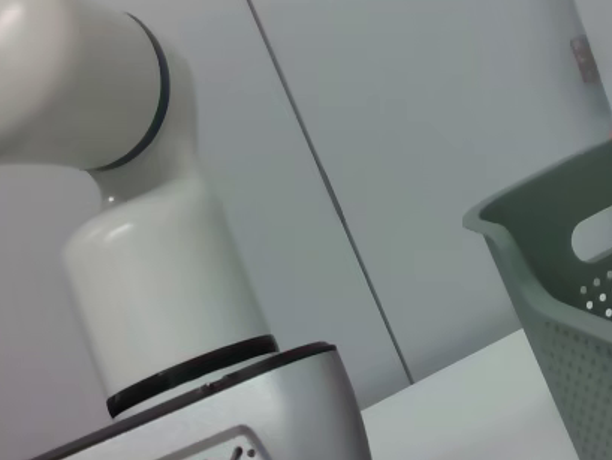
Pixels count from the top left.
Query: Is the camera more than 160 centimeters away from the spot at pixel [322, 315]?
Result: No.
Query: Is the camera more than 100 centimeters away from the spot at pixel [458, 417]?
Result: No.
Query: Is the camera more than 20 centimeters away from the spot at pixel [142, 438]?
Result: Yes.
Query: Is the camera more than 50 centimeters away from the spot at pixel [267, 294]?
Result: Yes.
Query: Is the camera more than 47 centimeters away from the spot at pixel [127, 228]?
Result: No.
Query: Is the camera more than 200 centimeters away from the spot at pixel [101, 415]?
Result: No.
